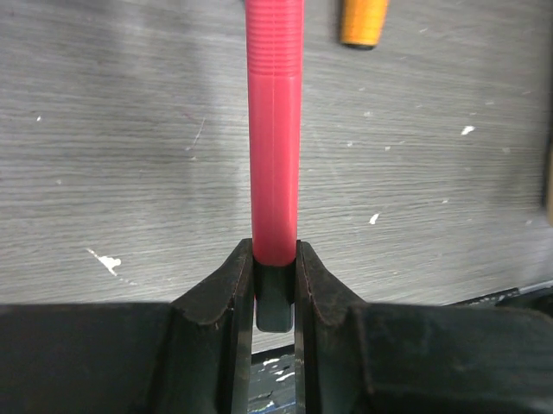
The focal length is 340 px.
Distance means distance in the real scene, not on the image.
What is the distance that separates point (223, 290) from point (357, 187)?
7.00 inches

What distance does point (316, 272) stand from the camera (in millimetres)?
104

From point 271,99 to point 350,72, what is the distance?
139 millimetres

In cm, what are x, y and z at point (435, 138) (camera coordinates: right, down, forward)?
(12.3, -5.4, 26.0)

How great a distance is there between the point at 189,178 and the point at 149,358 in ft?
0.545

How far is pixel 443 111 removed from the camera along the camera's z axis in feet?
0.830

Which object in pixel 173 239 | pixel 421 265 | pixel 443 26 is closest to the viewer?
pixel 173 239

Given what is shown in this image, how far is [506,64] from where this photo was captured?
0.260 metres

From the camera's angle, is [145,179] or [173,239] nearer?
[145,179]

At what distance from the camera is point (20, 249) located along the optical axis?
0.168 metres

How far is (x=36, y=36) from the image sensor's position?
0.453 ft

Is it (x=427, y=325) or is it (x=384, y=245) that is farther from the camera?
(x=384, y=245)

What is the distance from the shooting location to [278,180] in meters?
0.100

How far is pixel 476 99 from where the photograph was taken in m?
0.262

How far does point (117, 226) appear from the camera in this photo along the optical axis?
184mm

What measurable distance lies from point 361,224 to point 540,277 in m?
0.352

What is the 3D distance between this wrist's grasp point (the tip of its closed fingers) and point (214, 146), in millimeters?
73

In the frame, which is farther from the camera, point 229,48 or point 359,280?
point 359,280

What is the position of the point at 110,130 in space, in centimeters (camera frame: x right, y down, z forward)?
(-8.1, -3.8, 16.4)

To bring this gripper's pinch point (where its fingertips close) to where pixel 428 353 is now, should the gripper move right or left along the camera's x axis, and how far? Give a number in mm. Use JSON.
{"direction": "right", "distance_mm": 17}

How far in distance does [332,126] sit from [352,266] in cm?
12.2

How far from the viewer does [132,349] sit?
3.2cm

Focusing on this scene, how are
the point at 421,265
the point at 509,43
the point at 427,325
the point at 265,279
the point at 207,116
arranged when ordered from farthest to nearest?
the point at 421,265, the point at 509,43, the point at 207,116, the point at 265,279, the point at 427,325

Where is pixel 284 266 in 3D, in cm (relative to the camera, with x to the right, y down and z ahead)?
(0.3, 2.0, 11.8)

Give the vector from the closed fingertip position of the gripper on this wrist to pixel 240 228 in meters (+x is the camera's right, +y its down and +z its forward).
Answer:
(-0.021, -0.004, 0.069)

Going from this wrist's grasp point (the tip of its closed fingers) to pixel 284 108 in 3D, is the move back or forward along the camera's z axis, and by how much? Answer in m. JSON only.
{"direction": "back", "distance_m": 0.061}

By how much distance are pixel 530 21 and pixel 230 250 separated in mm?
280
